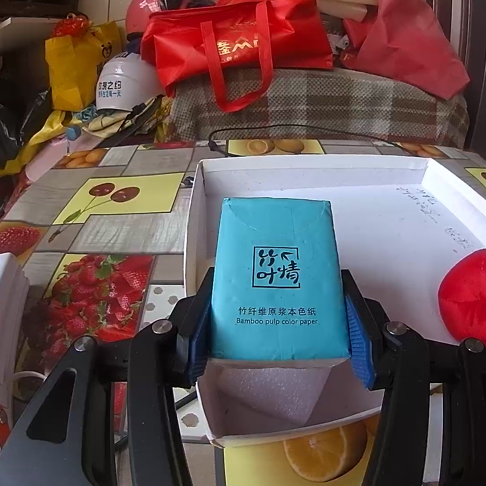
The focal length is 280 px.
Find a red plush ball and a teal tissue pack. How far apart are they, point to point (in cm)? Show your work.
Red plush ball: pixel (482, 296), depth ≈ 13.0 cm
Teal tissue pack: pixel (277, 289), depth ≈ 9.3 cm
Difference in the image plane ≈ 13.0 cm
Depth difference = 13.0 - 9.3 = 3.7 cm
Total distance = √(difference in the image plane² + depth difference²) = √(13.0² + 3.7²) = 13.5 cm
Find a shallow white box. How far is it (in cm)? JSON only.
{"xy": [406, 219], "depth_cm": 27.2}
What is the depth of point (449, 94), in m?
0.495
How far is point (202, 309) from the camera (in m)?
0.084
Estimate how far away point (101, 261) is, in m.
0.205
